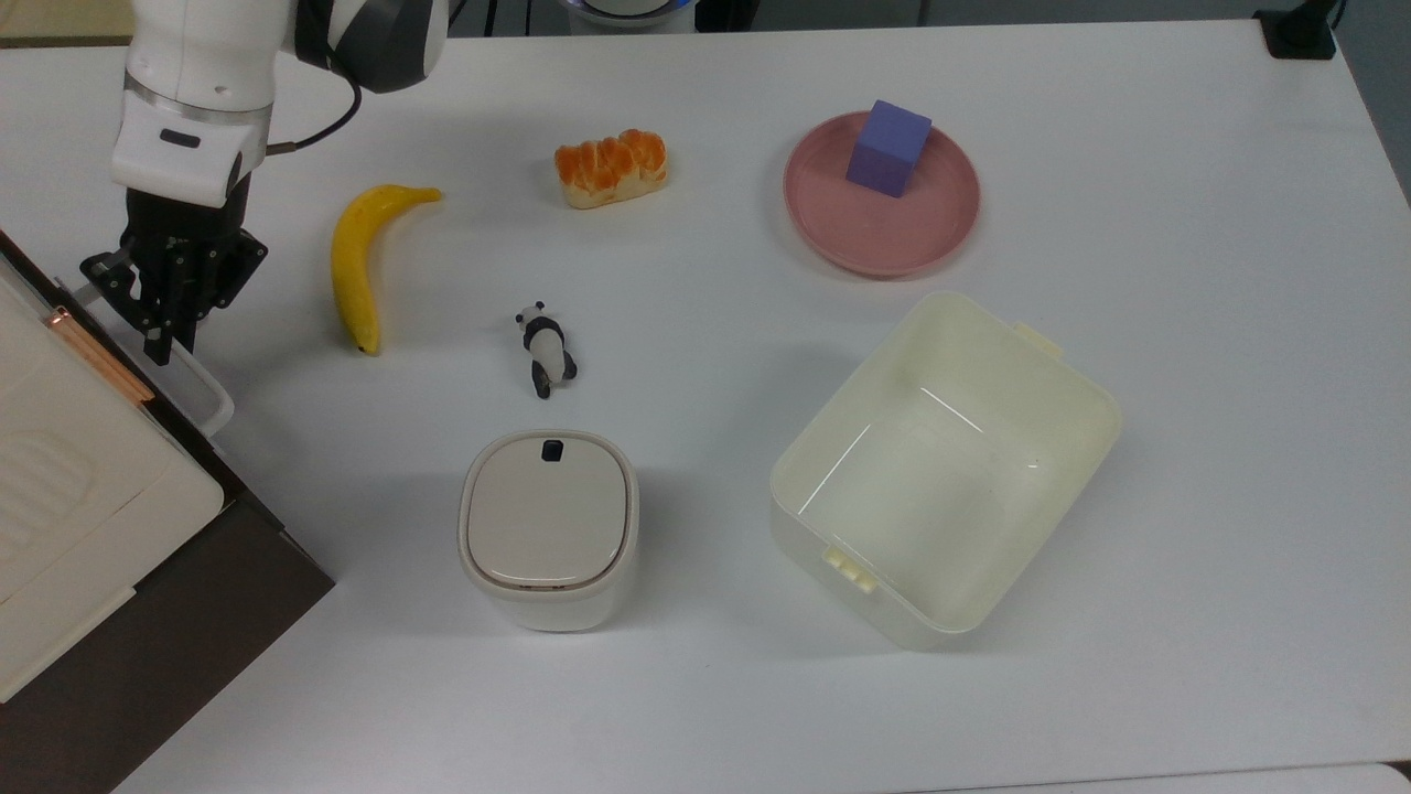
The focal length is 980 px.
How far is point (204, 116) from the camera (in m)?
0.606
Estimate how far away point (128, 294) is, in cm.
67.5
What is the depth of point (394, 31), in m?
0.658
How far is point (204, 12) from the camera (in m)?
0.567
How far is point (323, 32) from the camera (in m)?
0.657
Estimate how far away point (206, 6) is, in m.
0.566
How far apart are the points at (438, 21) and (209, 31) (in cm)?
15.5
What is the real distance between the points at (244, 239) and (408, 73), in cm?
18.5
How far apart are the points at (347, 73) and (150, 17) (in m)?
0.137
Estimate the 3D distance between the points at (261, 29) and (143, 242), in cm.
17.7
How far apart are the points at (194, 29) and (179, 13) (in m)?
0.011
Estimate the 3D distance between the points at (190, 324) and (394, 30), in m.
0.275
